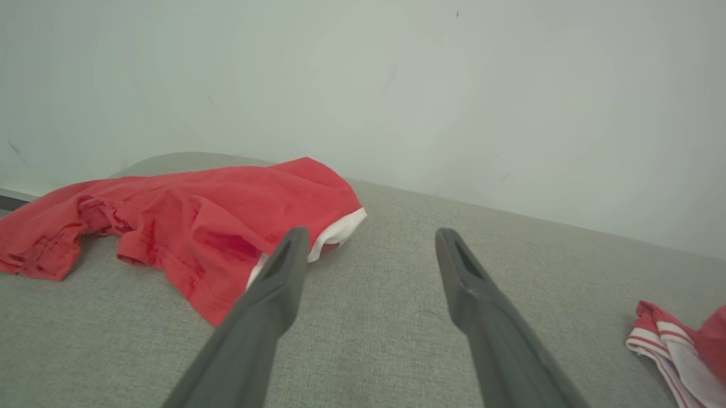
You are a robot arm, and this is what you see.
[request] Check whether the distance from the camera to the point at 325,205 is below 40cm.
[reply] yes
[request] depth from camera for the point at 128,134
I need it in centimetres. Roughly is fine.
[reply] 63cm
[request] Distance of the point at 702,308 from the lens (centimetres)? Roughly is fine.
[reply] 33cm
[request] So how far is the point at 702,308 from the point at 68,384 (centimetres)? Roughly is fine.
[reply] 56cm
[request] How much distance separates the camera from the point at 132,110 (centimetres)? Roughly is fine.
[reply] 60cm
